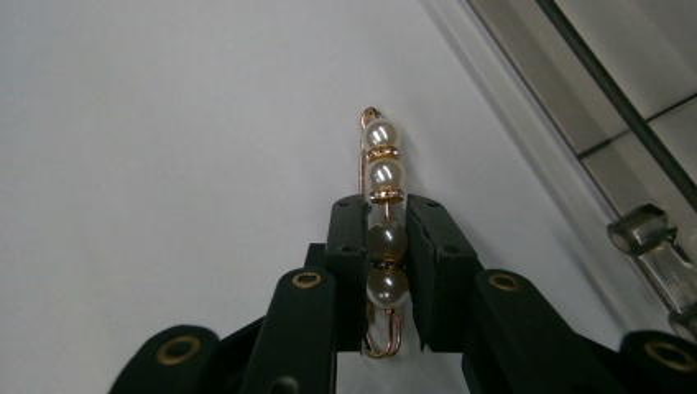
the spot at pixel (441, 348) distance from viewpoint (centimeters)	7.3
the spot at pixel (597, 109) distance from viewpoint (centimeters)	11.2
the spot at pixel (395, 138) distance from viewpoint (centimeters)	9.9
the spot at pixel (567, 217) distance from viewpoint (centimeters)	10.7
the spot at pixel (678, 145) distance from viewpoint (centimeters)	10.7
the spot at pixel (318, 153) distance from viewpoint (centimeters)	12.1
